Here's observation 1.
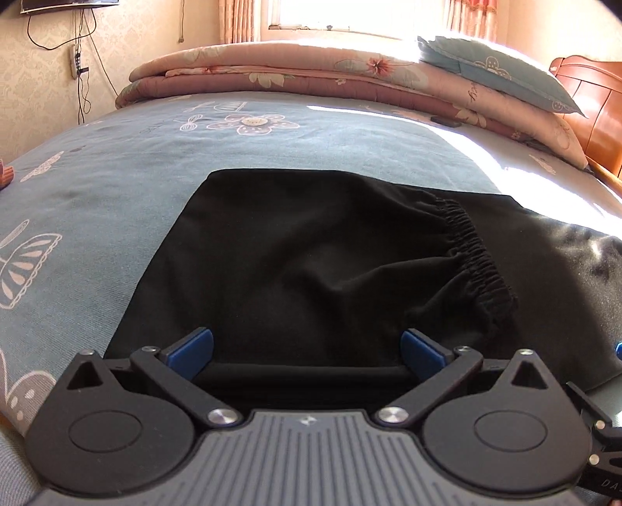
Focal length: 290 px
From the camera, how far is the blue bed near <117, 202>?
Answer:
269 mm.
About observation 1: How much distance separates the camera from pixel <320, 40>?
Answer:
1942 mm.
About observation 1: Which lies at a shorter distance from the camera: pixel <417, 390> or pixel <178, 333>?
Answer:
Pixel <417, 390>.
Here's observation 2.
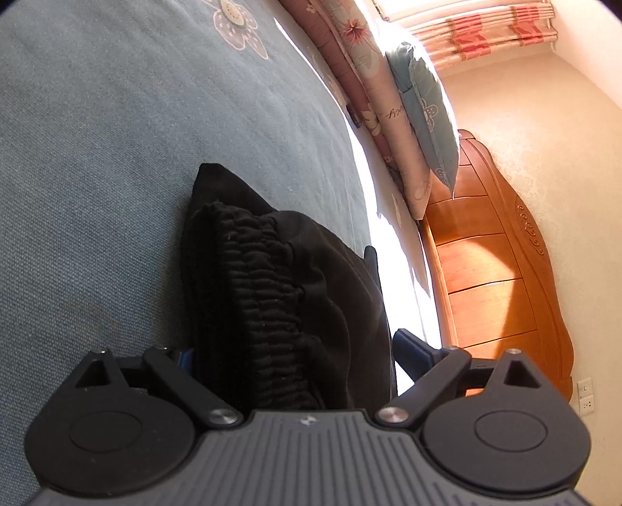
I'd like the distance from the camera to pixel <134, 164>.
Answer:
128 mm.
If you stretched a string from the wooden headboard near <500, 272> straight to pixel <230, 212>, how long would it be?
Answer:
1401 mm.
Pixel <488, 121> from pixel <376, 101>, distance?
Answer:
1466 mm.
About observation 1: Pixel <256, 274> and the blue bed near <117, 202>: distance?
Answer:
213 mm.
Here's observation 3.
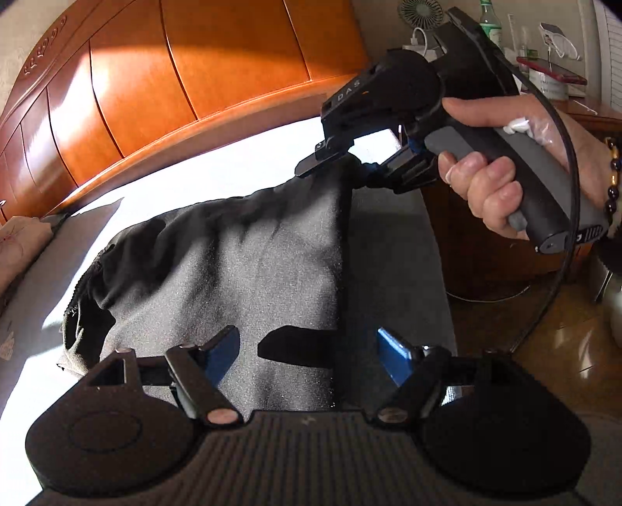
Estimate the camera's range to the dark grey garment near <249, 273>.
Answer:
214 mm.
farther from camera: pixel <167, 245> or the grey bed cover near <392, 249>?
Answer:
Pixel <167, 245>.
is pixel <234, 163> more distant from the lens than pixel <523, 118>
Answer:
Yes.
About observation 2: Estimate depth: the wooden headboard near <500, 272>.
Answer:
1160 mm.
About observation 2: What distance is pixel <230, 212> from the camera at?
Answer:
132 mm.
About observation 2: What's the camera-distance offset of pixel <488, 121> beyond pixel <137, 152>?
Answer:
1543 mm.
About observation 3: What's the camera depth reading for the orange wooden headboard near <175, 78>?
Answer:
491 mm.
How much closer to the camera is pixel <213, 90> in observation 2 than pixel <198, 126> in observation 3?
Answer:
351 mm.
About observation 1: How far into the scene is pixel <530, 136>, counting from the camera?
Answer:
768 mm.
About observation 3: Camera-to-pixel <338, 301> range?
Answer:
173 mm.
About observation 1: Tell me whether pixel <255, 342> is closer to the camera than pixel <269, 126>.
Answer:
Yes.
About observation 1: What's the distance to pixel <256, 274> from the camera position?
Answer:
183 mm.
